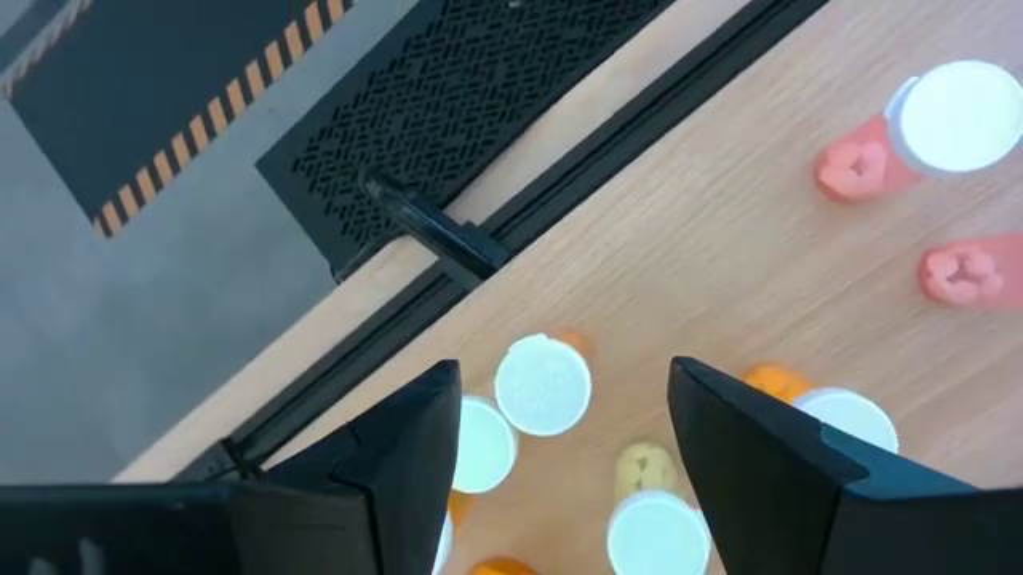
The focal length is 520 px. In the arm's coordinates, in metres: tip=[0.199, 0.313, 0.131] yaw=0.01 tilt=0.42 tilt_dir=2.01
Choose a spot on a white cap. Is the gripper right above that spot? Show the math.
White cap: at (541, 382)
Spot straight below the gripper: (576, 366)
Offset right in the image ~ -0.010 m
Offset up in the image ~ -0.005 m
Image right, in the arm's axes = (cos(yaw), sin(yaw)) = (cos(0.01), sin(0.01)) = (1.000, 0.010)
Image up, in the arm's axes = (-sin(yaw), cos(yaw)) = (-0.010, 1.000)
Move = offset right * image right + offset up * image up = -0.010 * (1.000, 0.010) + (-0.005) * (-0.010, 1.000) = (-0.010, -0.005) m
Target = tip + move = (0.199, 0.313) + (-0.010, -0.005) = (0.189, 0.308) m
Distance to move = sqrt((-0.010)**2 + (-0.005)**2) = 0.011 m
Lined up (within 0.02 m)? 0.011 < 0.02, so yes
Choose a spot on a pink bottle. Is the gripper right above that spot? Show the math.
Pink bottle: at (947, 128)
Spot straight below the gripper: (576, 366)
Offset right in the image ~ 0.089 m
Offset up in the image ~ 0.059 m
Image right, in the arm's axes = (cos(yaw), sin(yaw)) = (cos(0.01), sin(0.01)) = (1.000, 0.010)
Image up, in the arm's axes = (-sin(yaw), cos(yaw)) = (-0.010, 1.000)
Move = offset right * image right + offset up * image up = 0.089 * (1.000, 0.010) + 0.059 * (-0.010, 1.000) = (0.088, 0.060) m
Target = tip + move = (0.199, 0.313) + (0.088, 0.060) = (0.287, 0.373) m
Distance to move = sqrt(0.088**2 + 0.060**2) = 0.107 m
Lined up (within 0.02 m)? 0.107 >= 0.02, so no
